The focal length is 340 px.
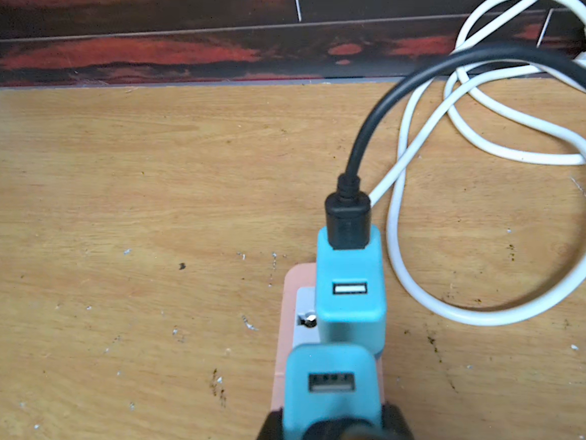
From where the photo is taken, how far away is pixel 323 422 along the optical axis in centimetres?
7.1

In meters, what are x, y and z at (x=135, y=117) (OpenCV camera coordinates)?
(-0.158, -0.097, 0.364)

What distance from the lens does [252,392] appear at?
17.7 centimetres

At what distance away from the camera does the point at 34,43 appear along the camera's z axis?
16.69 inches

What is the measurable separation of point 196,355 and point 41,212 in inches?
7.91

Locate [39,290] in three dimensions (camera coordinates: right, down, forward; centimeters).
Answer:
(-17.4, 4.6, 25.0)

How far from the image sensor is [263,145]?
0.988 ft

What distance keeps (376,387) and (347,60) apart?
0.331 meters

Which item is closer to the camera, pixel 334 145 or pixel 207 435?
pixel 207 435

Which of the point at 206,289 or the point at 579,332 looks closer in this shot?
the point at 579,332

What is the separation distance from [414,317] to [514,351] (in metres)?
0.051

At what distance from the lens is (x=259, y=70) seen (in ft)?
1.245

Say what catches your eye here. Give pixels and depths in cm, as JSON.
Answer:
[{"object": "black USB plug", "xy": [349, 220], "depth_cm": 11.1}, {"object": "teal charger", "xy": [329, 370], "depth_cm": 8.0}]

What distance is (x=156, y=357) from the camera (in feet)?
0.658

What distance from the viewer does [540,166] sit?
22.8 centimetres

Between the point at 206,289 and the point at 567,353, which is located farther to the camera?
the point at 206,289

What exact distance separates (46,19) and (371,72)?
353mm

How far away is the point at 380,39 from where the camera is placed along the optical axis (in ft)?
1.073
